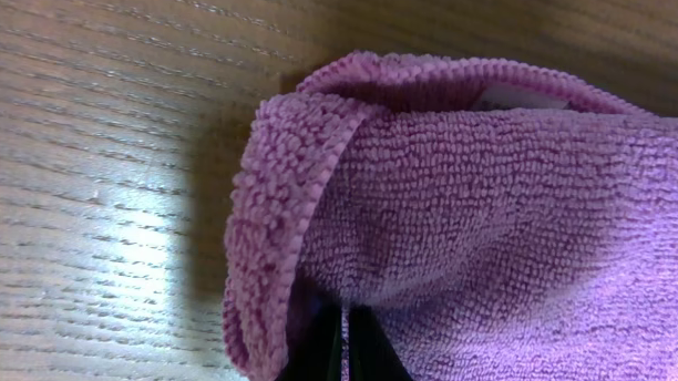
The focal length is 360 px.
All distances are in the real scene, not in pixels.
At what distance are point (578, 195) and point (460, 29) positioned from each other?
0.150 feet

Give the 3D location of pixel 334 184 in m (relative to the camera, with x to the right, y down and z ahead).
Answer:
(-0.001, -0.001, 0.073)

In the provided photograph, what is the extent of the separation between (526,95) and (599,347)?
0.241 ft

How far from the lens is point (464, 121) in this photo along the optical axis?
7.6 cm

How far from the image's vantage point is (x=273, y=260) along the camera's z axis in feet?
0.225

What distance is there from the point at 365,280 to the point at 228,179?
38mm

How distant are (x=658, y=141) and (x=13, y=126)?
137 mm

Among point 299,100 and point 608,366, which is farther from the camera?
point 608,366

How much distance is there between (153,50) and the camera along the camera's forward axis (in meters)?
0.073

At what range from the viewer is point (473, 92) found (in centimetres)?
7.8

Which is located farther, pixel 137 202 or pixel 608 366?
pixel 608 366

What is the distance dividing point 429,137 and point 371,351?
43 millimetres

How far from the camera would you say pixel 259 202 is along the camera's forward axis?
0.231 feet

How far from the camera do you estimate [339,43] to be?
3.09 inches

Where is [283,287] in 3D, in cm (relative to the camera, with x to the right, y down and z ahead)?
(-1.1, 1.8, 6.8)

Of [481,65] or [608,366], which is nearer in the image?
[481,65]

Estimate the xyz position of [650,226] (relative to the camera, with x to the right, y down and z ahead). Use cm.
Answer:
(7.3, 0.8, 8.3)

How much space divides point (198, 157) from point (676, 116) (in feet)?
0.418

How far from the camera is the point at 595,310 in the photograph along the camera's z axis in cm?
9.1

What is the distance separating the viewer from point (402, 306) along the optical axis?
3.36 inches

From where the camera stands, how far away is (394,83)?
7.4cm
